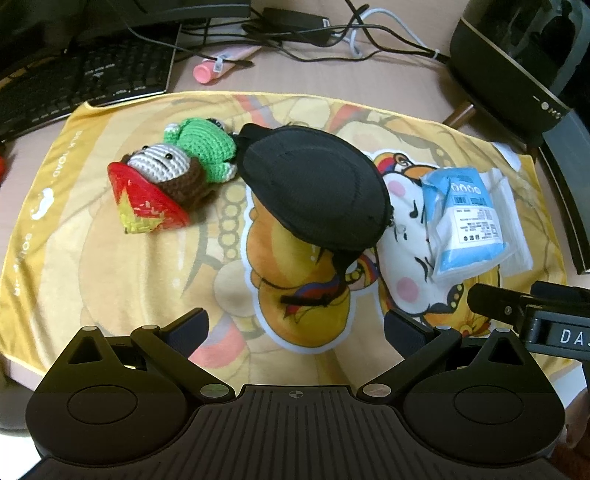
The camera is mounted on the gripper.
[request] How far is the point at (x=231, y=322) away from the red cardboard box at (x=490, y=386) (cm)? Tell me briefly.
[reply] This photo doesn't show any red cardboard box.
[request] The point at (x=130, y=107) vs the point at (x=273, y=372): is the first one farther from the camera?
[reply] Yep
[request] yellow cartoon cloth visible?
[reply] Yep
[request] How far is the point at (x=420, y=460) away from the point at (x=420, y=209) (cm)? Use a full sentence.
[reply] The segment joining the point at (x=420, y=460) and the point at (x=420, y=209) has a length of 24.5 centimetres.
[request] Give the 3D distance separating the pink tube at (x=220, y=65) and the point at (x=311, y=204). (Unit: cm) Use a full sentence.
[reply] Between the pink tube at (x=220, y=65) and the point at (x=311, y=204), the distance is 22.0 centimetres.
